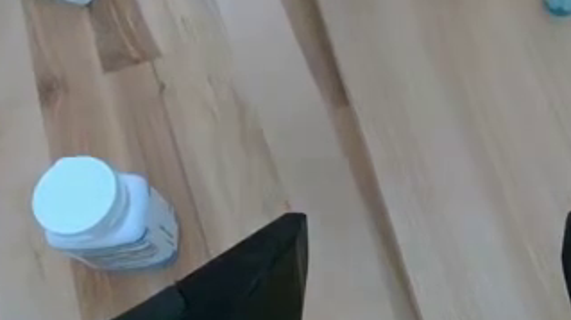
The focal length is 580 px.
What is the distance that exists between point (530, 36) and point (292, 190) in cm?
17.6

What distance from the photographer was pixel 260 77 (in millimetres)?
405

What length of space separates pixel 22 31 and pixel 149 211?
0.675 feet

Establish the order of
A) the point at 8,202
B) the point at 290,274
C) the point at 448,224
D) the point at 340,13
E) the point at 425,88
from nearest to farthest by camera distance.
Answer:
the point at 290,274 < the point at 448,224 < the point at 425,88 < the point at 340,13 < the point at 8,202

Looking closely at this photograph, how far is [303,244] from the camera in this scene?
102mm

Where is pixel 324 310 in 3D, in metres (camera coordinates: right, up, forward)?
(0.024, -0.086, 0.338)

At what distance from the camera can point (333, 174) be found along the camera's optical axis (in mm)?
370

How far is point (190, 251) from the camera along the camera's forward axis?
1.193ft

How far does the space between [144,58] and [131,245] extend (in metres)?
0.16

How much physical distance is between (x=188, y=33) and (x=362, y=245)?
19.7 centimetres

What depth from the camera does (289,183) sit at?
372 mm

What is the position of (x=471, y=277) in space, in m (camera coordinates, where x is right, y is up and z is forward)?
(0.095, -0.061, 0.289)

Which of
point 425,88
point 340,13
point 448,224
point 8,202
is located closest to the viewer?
point 448,224

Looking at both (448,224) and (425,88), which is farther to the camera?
(425,88)

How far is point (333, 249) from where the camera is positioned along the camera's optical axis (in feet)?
1.15

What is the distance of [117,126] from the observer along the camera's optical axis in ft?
1.33

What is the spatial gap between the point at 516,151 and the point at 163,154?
22.0cm

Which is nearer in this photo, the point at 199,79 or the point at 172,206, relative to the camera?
the point at 172,206

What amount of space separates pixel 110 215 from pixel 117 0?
21.3cm

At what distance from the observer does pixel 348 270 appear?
1.132ft

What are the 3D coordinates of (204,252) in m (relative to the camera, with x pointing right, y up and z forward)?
(-0.046, -0.055, 0.362)

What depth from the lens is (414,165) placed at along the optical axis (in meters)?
0.32

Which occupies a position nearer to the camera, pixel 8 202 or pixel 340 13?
pixel 340 13
